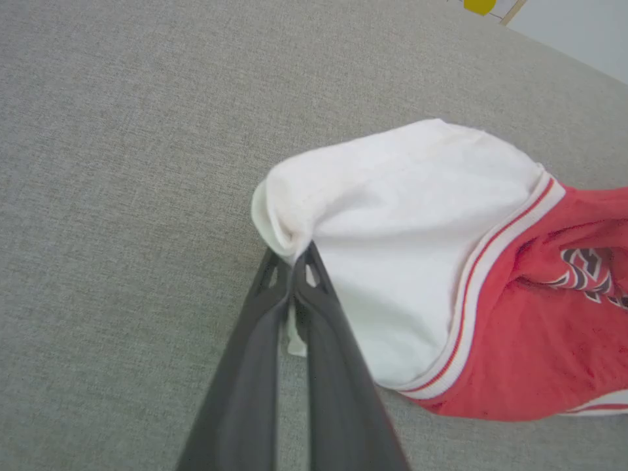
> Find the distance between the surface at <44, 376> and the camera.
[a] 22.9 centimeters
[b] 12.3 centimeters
[b] 12.3 centimeters
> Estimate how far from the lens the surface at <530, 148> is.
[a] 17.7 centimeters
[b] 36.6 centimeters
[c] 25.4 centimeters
[c] 25.4 centimeters
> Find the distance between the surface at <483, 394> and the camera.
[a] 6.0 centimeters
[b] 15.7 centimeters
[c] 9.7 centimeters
[b] 15.7 centimeters
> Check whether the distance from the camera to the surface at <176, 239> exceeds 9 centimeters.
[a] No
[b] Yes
[b] Yes
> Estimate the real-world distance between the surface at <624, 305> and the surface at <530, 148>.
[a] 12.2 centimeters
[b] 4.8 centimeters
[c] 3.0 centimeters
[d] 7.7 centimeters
[a] 12.2 centimeters
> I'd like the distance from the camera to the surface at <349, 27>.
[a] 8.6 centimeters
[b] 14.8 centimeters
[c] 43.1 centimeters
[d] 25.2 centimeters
[d] 25.2 centimeters
